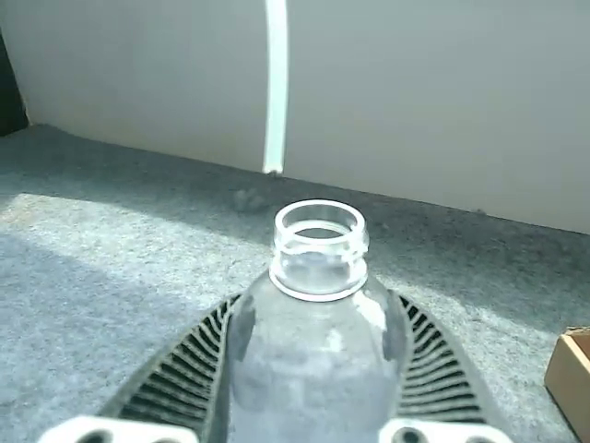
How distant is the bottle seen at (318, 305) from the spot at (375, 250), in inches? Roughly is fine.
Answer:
12 in
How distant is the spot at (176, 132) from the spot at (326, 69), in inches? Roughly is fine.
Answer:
9 in
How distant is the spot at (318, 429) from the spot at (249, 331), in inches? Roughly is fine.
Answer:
1 in
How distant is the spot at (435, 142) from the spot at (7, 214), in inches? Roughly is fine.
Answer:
18 in
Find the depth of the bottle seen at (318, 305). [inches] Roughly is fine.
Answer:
4 in
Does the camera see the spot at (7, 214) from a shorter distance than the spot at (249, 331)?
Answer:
nope
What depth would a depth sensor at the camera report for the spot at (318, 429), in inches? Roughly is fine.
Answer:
4 in
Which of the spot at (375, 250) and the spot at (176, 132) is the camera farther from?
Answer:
the spot at (176, 132)
